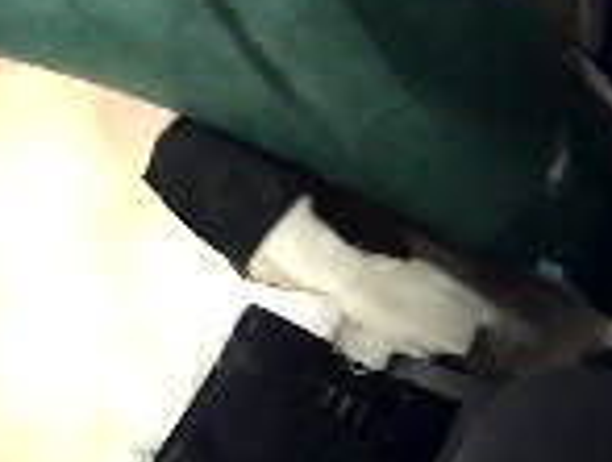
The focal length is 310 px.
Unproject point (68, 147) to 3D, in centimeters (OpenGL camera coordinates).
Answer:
(-5.7, 2.1, -6.0)

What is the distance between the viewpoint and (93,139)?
0.060 m

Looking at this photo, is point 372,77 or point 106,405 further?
point 106,405

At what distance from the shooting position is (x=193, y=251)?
2.57 inches

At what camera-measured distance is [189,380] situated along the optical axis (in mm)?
72

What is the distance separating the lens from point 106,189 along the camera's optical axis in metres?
0.063

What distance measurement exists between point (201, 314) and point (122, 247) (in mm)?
25

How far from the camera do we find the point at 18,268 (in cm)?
6.7

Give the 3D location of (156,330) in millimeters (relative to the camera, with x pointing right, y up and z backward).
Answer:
(-34, -25, -69)

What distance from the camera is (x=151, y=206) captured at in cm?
6.3

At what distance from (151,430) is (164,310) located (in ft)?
0.137

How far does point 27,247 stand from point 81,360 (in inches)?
1.52

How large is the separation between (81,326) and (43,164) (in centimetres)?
4.8

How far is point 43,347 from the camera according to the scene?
0.072 metres

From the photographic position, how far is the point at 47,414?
79 millimetres

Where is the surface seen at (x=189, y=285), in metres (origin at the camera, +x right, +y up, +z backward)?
(-0.025, -0.013, -0.067)

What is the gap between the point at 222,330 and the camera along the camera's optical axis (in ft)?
0.225

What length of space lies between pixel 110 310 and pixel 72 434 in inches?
2.42

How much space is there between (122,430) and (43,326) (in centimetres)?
4.2
